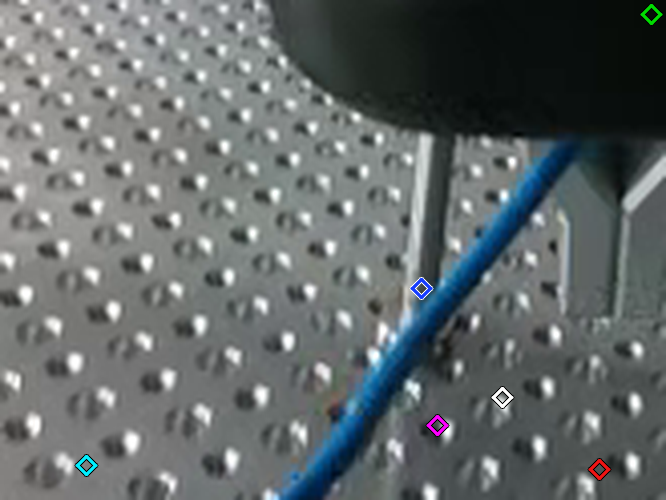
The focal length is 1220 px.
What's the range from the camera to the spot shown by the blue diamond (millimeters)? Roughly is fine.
Roughly 272 mm.

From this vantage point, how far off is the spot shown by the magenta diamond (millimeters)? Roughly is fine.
Roughly 263 mm.

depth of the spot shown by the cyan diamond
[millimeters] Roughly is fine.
Roughly 249 mm.

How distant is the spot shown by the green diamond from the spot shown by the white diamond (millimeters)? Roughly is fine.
Roughly 197 mm.

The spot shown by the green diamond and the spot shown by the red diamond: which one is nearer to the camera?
The spot shown by the green diamond.

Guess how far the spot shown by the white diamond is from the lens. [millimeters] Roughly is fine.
Roughly 270 mm.

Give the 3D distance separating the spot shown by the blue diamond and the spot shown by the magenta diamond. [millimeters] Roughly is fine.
Roughly 31 mm.

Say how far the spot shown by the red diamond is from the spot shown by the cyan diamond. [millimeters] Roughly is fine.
Roughly 102 mm.

